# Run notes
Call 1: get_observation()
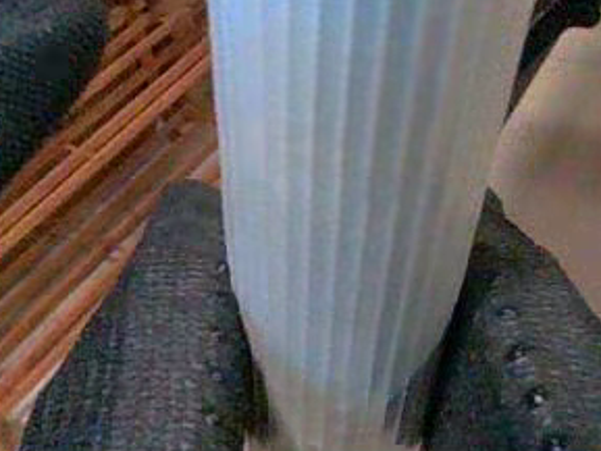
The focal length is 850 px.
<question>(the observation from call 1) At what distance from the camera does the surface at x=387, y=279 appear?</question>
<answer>0.065 m</answer>
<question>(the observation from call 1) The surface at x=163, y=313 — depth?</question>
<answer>0.070 m</answer>
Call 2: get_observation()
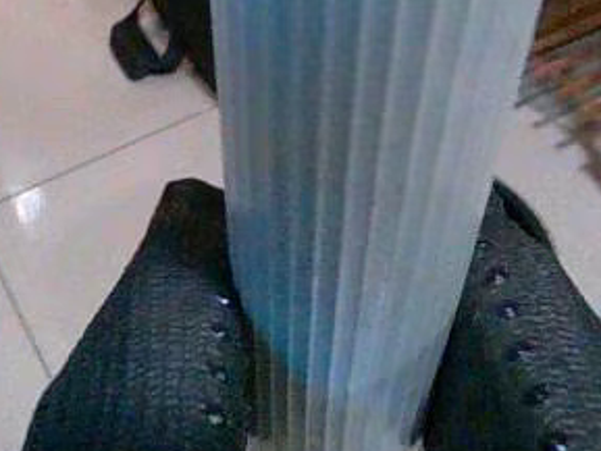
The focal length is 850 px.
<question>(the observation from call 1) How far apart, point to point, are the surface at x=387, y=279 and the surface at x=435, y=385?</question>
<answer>0.019 m</answer>
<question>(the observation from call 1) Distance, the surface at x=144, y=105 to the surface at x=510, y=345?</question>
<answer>0.906 m</answer>
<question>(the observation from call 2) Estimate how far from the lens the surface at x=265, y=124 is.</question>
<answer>0.060 m</answer>
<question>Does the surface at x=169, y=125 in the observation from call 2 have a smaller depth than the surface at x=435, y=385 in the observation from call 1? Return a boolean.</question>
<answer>False</answer>
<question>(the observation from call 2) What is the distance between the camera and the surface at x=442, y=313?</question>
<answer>0.073 m</answer>
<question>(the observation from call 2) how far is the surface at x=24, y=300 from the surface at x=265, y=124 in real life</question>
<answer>0.926 m</answer>
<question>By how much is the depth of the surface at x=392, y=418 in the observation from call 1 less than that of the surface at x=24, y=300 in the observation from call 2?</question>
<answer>0.850 m</answer>
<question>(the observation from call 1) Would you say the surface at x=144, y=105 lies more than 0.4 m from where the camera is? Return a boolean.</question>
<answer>True</answer>
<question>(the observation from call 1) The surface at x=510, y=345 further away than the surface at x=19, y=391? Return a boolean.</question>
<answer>False</answer>
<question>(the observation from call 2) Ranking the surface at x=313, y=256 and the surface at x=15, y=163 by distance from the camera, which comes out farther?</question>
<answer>The surface at x=15, y=163</answer>
